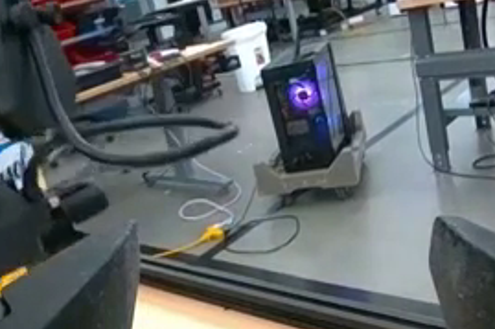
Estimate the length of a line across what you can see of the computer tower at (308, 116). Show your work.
Real size ≈ 48.6 cm
Edges: (296, 59), (320, 168)
Size in pixels = √((320 - 296)² + (168 - 59)²) = 112 px
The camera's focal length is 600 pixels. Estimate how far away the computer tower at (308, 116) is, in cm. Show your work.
Distance = focal length · real size / size in pixels = 600 · 48.6 / 112 = 260.4 cm
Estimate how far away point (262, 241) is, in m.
2.413
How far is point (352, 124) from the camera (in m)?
2.905
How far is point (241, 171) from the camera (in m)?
3.218
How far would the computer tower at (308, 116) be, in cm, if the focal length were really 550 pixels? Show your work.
Distance = focal length · real size / size in pixels = 550 · 48.6 / 112 = 238.7 cm
